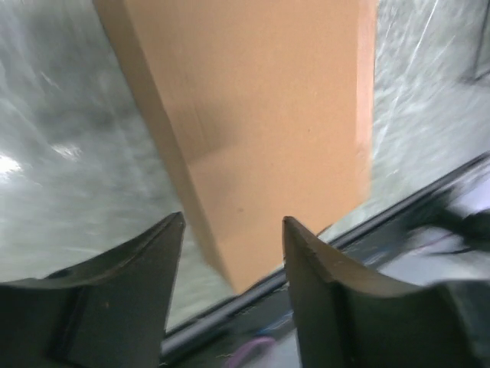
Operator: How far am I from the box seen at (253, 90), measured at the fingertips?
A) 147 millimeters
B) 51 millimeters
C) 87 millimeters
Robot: C) 87 millimeters
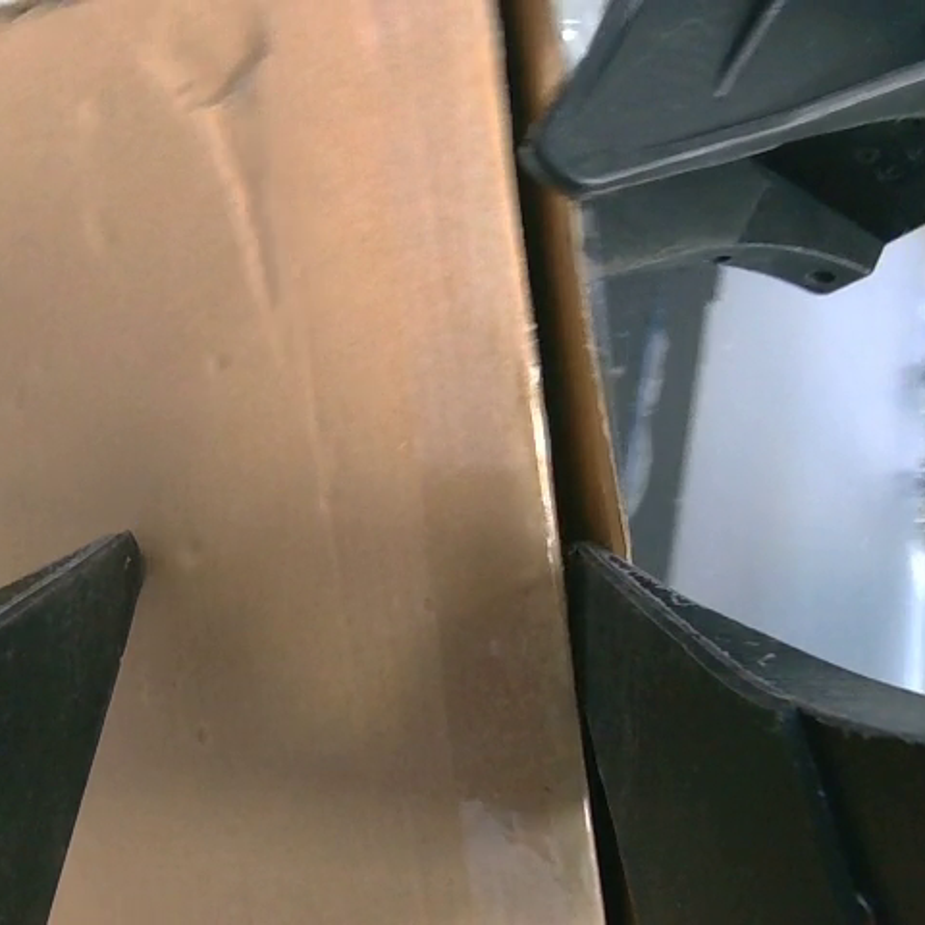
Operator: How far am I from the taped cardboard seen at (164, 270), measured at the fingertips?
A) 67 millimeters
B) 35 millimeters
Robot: A) 67 millimeters
